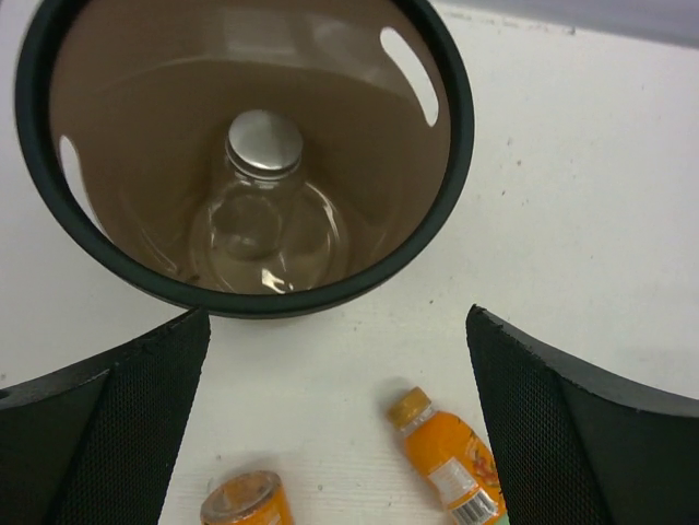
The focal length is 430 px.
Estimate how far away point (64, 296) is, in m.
0.378
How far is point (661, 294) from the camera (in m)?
0.480
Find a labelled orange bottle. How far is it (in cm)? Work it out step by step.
Location: (445, 451)
Edges: (427, 480), (481, 440)
Apparent span = sqrt((481 - 427)**2 + (480 - 440)**2) = 67 px
Actual span ~ 5.8 cm
Depth = focal length * actual span / apparent span = 430 * 5.8 / 67 = 37.2 cm
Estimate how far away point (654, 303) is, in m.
0.476
